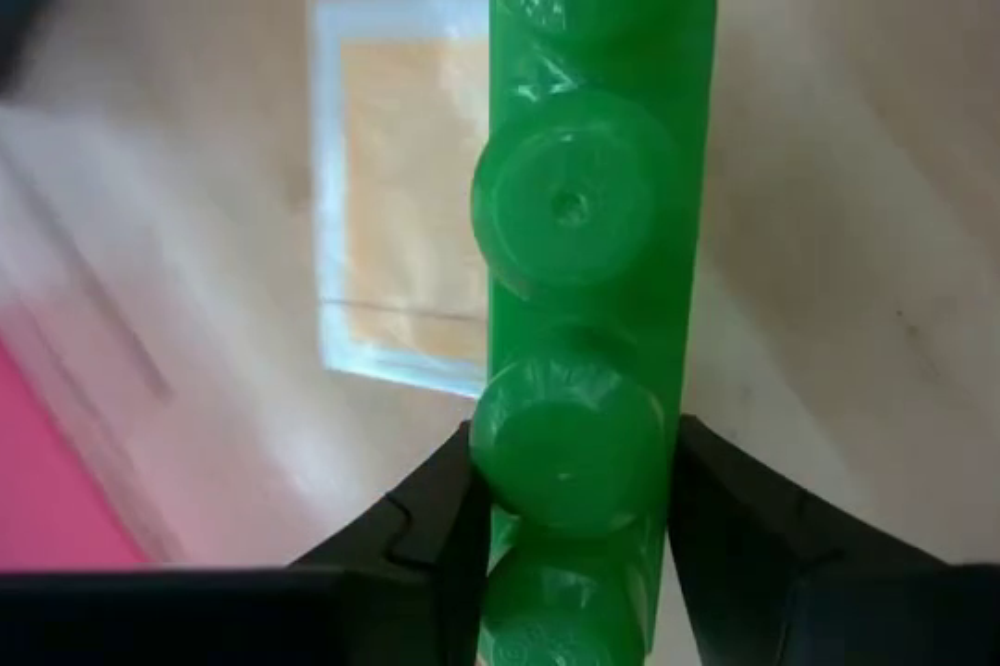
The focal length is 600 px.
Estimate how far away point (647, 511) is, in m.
0.085
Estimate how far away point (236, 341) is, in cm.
19.8
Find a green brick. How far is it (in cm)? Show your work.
Position in the image: (578, 315)
Edge pixels: (489, 324), (685, 339)
Size in pixels = √((685 − 489)² + (339 − 324)²) = 197 px
True size ≈ 2.7 cm
Depth = focal length × true size ÷ size in pixels = 600 × 2.7 ÷ 197 = 8.2 cm
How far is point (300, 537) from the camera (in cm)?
20.9
